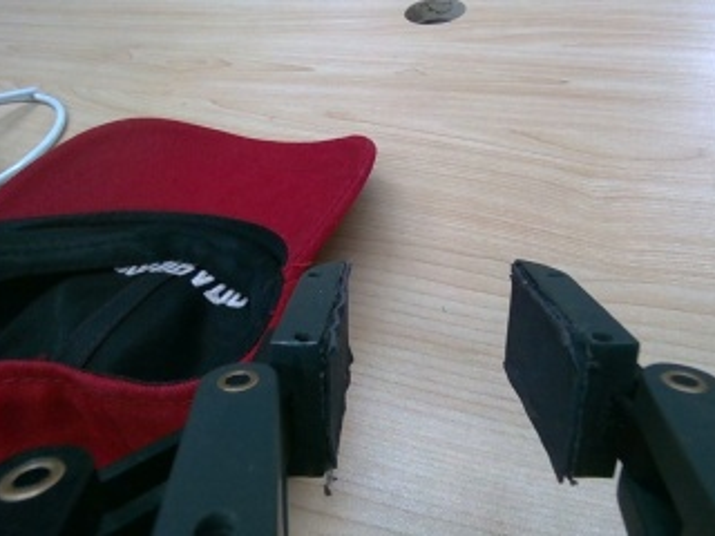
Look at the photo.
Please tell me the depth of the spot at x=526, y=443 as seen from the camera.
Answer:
approximately 16.0cm
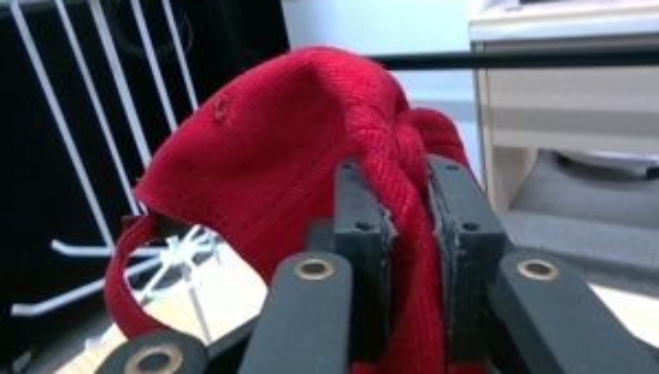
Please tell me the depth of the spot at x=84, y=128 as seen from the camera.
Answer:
approximately 138.4cm
